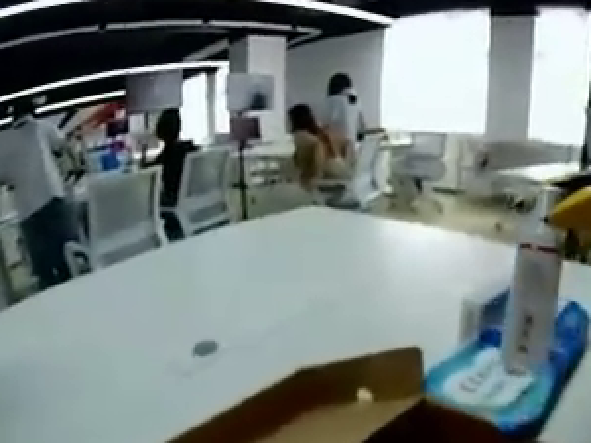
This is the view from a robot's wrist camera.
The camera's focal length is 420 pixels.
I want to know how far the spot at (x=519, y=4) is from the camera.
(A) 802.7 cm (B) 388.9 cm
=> B
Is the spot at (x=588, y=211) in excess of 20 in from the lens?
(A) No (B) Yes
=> A
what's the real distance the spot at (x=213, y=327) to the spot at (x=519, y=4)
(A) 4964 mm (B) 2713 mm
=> A
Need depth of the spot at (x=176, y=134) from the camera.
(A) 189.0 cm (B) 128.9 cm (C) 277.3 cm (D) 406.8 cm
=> C
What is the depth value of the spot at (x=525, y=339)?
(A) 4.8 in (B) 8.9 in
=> B
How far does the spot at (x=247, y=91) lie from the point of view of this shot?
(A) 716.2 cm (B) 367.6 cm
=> B
